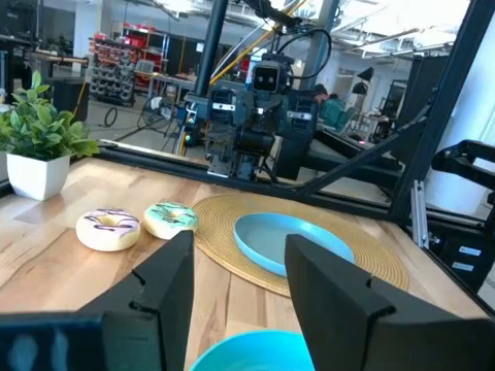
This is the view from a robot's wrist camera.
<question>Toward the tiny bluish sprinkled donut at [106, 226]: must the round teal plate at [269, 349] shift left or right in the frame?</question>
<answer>Left.</answer>
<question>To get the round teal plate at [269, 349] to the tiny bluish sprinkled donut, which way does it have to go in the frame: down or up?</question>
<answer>Up.</answer>
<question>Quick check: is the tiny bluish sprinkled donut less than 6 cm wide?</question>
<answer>No.</answer>
